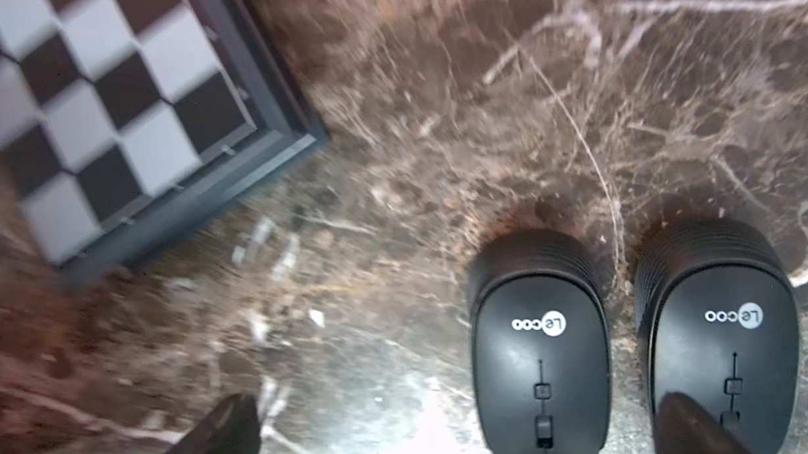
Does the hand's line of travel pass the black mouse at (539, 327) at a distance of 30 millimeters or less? no
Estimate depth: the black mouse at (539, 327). ~179 millimeters
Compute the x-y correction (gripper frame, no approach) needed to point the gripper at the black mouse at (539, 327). right by 34 millimeters, then down by 48 millimeters
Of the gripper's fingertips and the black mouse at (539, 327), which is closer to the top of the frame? the black mouse at (539, 327)
